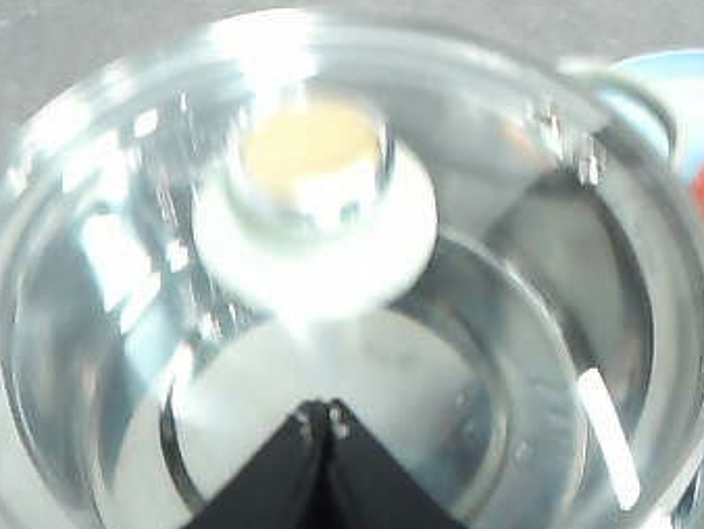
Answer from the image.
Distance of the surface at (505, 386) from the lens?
about 37.9cm
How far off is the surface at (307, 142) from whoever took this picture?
about 25.2cm
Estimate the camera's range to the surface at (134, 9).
about 57.7cm
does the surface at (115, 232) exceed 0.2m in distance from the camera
yep
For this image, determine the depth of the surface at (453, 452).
about 37.1cm
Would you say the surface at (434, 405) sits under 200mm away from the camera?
nope
